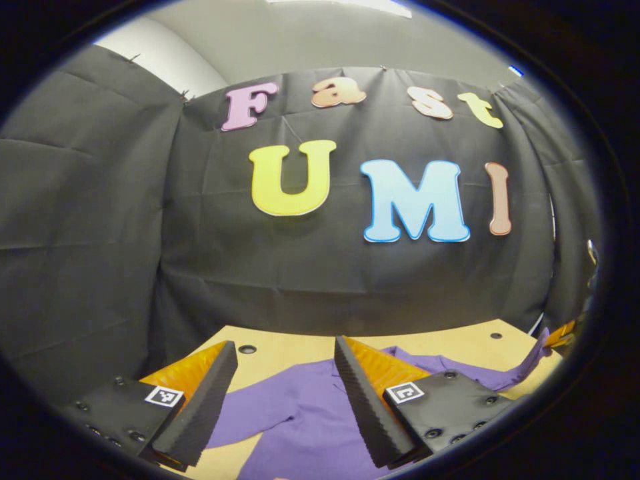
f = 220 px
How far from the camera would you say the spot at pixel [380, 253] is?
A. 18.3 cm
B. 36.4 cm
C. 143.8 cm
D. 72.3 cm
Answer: D. 72.3 cm
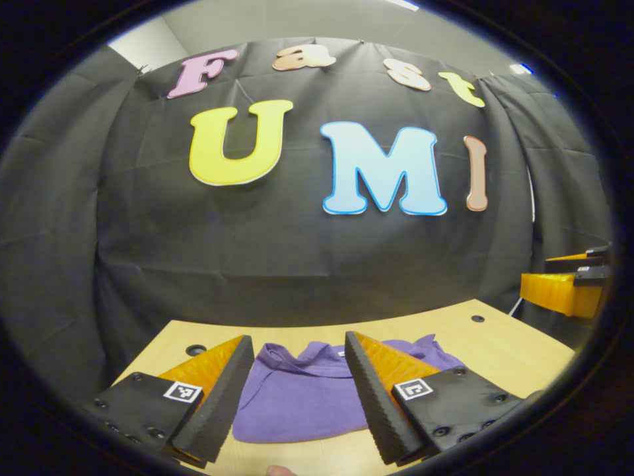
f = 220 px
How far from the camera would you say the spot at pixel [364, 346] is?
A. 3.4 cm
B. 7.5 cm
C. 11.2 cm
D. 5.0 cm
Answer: C. 11.2 cm
